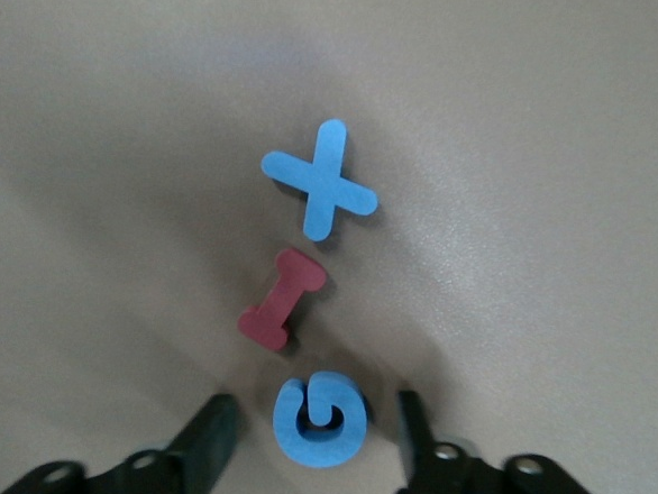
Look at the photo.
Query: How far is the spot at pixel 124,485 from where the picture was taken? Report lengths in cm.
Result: about 10.6cm
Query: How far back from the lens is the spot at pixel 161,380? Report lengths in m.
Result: about 0.147m
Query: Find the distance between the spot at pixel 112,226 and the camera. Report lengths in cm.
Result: about 14.1cm
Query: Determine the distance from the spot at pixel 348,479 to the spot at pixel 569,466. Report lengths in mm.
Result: about 79mm
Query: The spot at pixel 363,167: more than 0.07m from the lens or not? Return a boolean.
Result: true
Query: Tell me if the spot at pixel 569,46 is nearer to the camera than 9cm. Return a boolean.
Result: false
